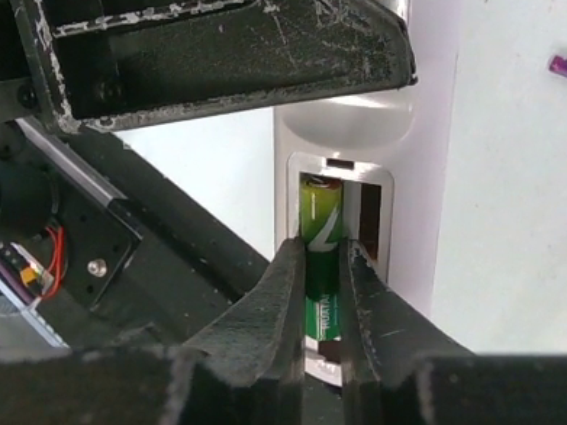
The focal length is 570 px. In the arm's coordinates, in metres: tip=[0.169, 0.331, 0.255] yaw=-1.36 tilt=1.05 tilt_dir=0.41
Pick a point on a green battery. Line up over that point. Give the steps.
Green battery: at (319, 192)
Where the gripper would land: (323, 252)
Offset right in the picture ≈ 0.003 m
Offset up in the picture ≈ 0.014 m
Picture right, in the arm's axes = (cos(yaw), sin(yaw)) = (cos(-1.36), sin(-1.36)) = (0.209, -0.978)
Picture up, in the arm's axes = (-sin(yaw), cos(yaw)) = (0.978, 0.209)
Move = offset right × picture right + offset up × picture up = 0.003 × (0.209, -0.978) + 0.014 × (0.978, 0.209) = (0.014, 0.000) m
New position = tip + move = (0.169, 0.331) + (0.014, 0.000) = (0.183, 0.331) m
Length of the move = √(0.014² + 0.000²) = 0.014 m
Lined up before moving (within 0.02 m)? 0.014 < 0.02, so yes
